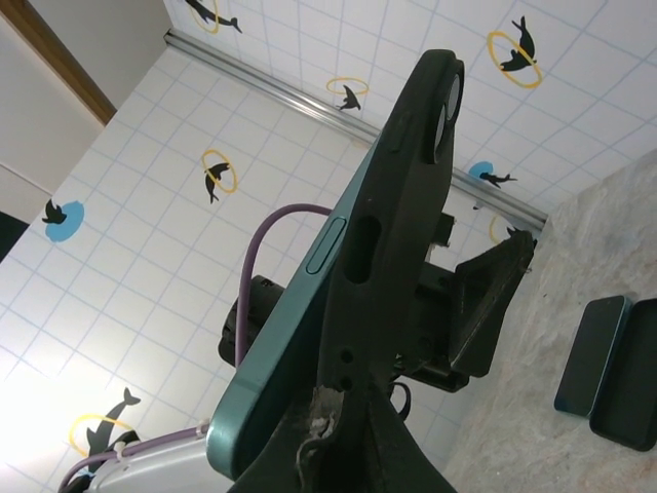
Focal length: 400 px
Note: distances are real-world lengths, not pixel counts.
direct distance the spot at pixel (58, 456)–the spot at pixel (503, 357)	82.2 cm.
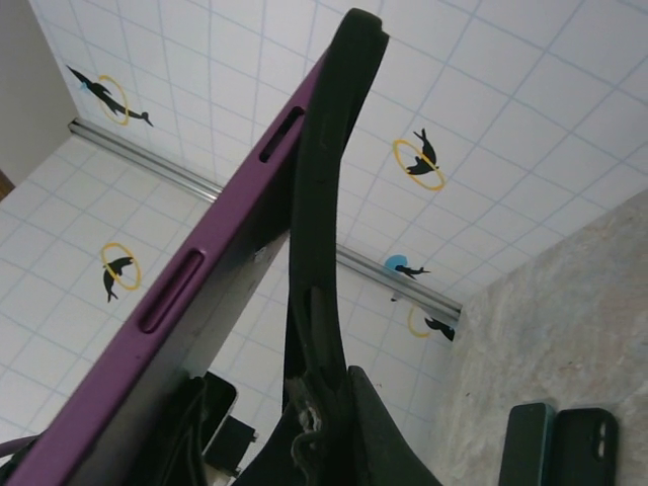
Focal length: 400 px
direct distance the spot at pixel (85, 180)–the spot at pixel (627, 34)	93.2 cm.
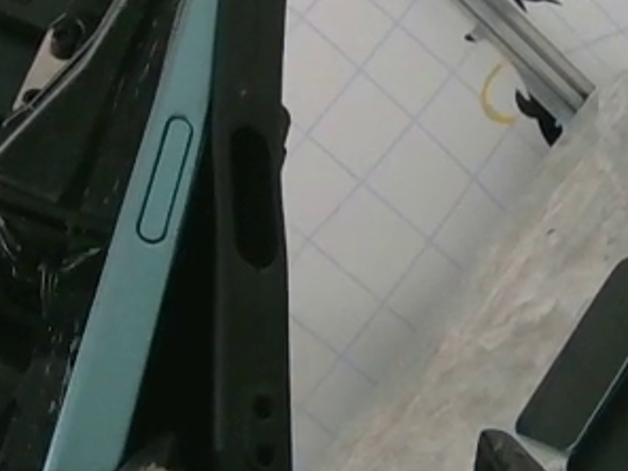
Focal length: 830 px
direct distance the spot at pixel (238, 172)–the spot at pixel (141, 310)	2.2 cm.
